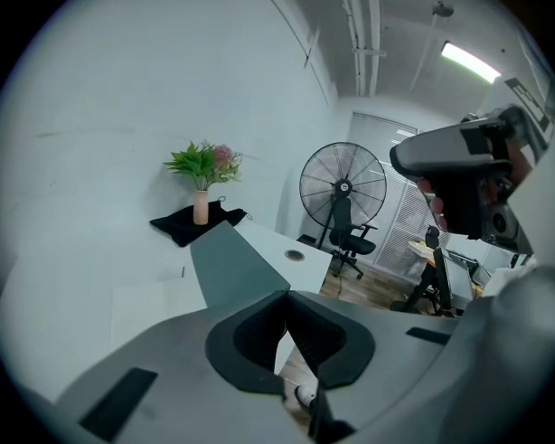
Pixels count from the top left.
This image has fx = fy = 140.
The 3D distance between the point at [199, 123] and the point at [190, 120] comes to 4 cm.
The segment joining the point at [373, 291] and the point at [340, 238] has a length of 79 cm.
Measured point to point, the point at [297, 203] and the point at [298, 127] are 84 cm apart.
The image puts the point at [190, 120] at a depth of 40 cm.
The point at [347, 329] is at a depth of 5 cm.
